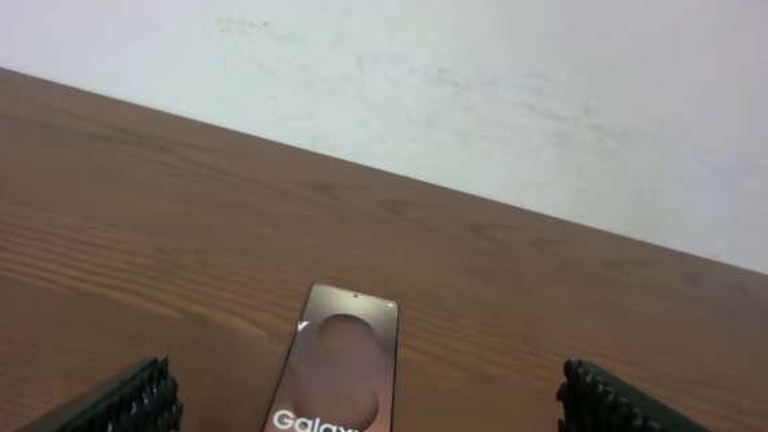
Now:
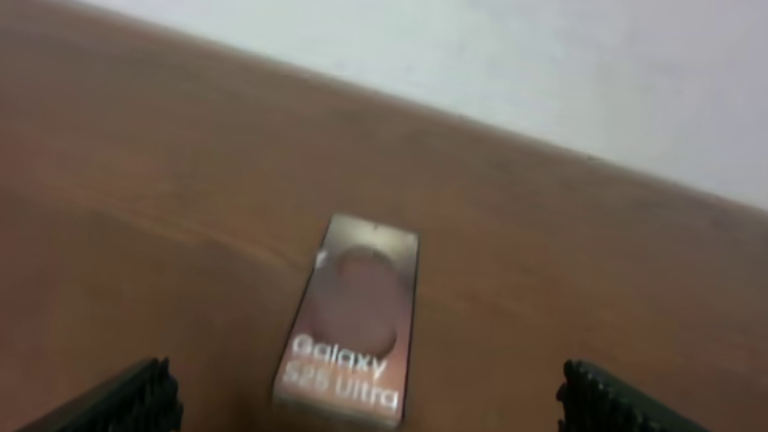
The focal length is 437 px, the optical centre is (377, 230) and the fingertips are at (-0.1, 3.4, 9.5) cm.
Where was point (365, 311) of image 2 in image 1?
[347, 381]
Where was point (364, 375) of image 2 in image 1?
out of view
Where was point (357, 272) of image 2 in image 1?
[339, 339]
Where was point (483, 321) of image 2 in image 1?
[467, 387]
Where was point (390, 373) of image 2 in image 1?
out of view
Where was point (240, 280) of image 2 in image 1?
[219, 354]
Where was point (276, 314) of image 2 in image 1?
[256, 389]
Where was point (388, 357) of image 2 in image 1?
[371, 429]
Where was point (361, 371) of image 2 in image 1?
out of view
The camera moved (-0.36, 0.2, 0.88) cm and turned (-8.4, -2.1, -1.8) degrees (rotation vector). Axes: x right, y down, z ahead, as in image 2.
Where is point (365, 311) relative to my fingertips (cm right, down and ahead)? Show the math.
Match in image 1: (347, 381)
Lens distortion: small
Corrected for the turn = (347, 381) rotated by (8.4, 2.1, 1.8) degrees = (360, 311)
Shift in x = 360 - 365 = -5 px, too small to triangulate
Estimated depth ≈ 29.6 cm
Right of the camera = (x - centre x) · depth / focal length = (365 - 377) · 29.6 / 437 = -0.8 cm
Down from the camera = (y - centre y) · depth / focal length = (311 - 230) · 29.6 / 437 = 5.5 cm
From the fingertips = (right, down, depth) - fingertips = (-0.8, 5.5, 29.6) - (-0.1, 3.4, 9.5) = (-0.7, 2.1, 20.1) cm
Between the fingers? no
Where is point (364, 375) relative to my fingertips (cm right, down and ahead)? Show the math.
Match in image 1: out of view, so can't triangulate
Estimated depth ≈ 25.7 cm
Right of the camera = (x - centre x) · depth / focal length = (364 - 377) · 25.7 / 437 = -0.8 cm
Down from the camera = (y - centre y) · depth / focal length = (375 - 230) · 25.7 / 437 = 8.5 cm
From the fingertips = (right, down, depth) - fingertips = (-0.8, 8.5, 25.7) - (-0.1, 3.4, 9.5) = (-0.7, 5.1, 16.2) cm
Between the fingers? no
